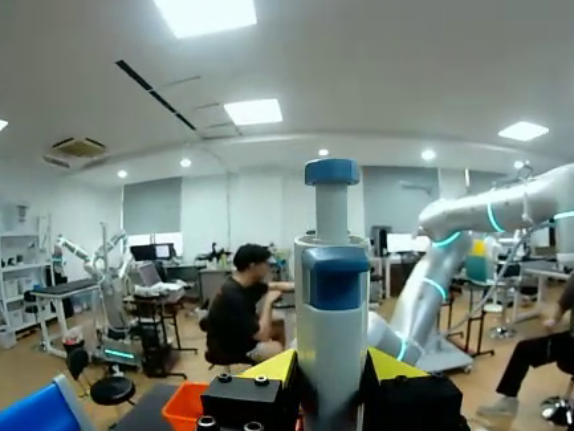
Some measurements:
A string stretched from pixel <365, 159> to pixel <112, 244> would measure 14 ft.
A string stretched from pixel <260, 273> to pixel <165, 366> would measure 5 ft.
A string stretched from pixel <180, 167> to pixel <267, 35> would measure 12 ft.
